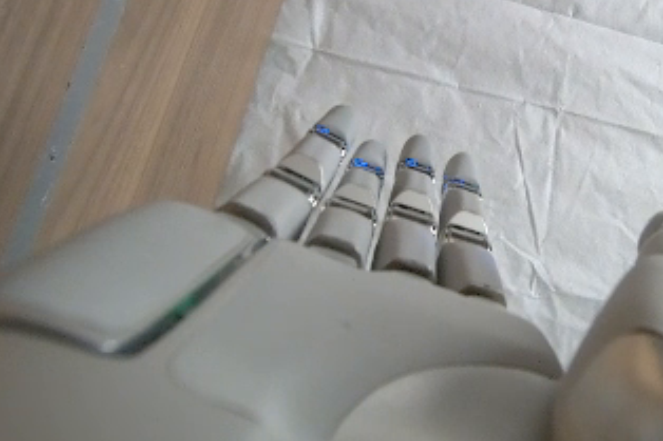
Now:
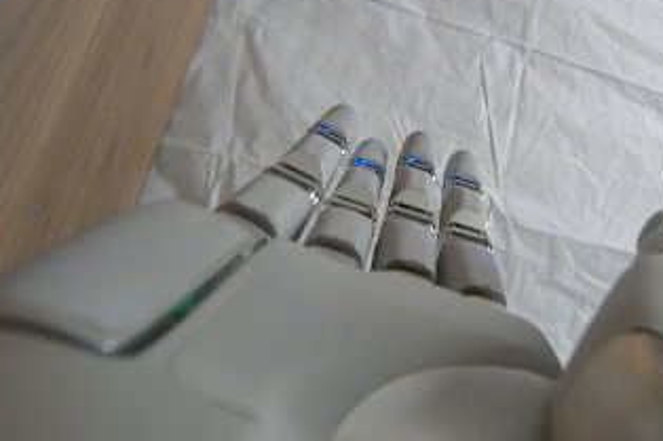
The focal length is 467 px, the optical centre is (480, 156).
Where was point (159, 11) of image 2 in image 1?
[207, 111]
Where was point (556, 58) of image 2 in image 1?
[588, 117]
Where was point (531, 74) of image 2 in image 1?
[564, 136]
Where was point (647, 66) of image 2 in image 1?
out of view
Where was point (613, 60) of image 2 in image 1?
[646, 115]
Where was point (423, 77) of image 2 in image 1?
[458, 146]
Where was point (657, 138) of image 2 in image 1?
out of view
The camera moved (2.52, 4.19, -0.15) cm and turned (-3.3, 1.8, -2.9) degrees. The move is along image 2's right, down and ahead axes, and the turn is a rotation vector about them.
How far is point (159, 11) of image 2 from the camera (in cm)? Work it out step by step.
In image 1: (207, 111)
Lens distortion: small, but non-square pixels can throw off triangulation
Estimated depth: about 39.3 cm
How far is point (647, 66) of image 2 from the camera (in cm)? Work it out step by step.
In image 1: out of view, so can't triangulate
Estimated depth: about 61.7 cm
